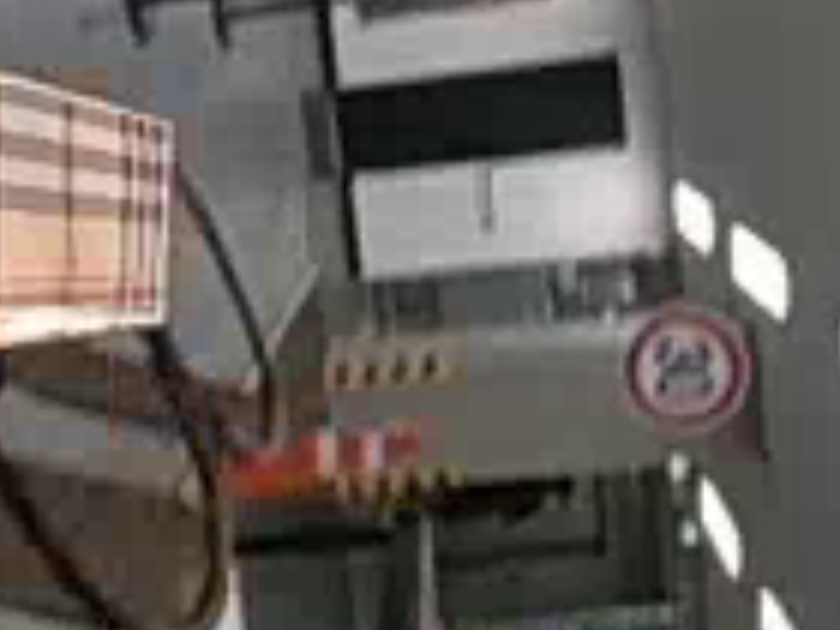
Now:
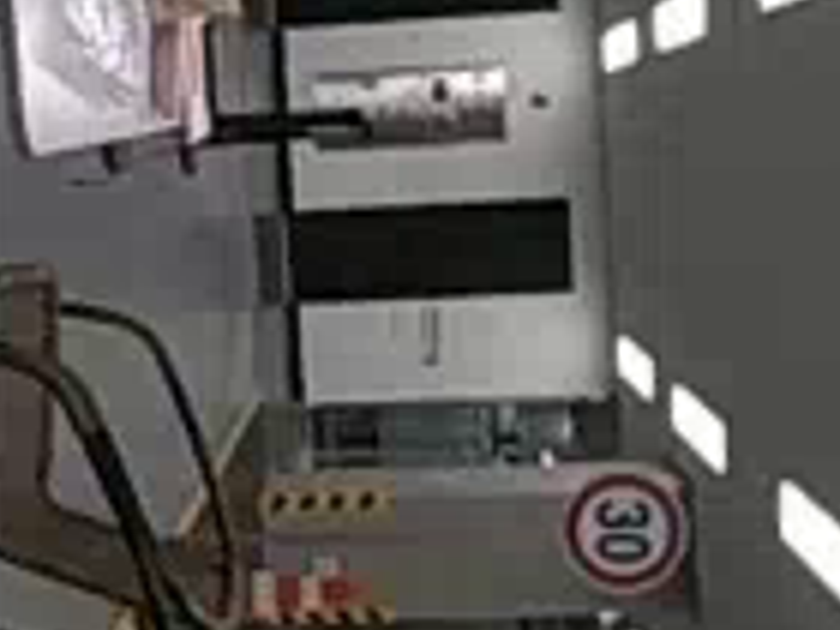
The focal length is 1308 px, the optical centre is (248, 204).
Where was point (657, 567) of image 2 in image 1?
[719, 405]
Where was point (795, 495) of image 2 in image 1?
out of view
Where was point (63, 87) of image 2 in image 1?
out of view
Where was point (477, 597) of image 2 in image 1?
[544, 453]
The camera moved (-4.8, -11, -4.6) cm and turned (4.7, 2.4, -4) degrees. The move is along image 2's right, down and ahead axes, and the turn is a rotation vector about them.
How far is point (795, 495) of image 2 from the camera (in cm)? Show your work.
Match in image 1: out of view, so can't triangulate
Depth by eye ≈ 564.1 cm
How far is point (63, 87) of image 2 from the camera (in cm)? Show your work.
Match in image 1: out of view, so can't triangulate
Depth by eye ≈ 130.9 cm
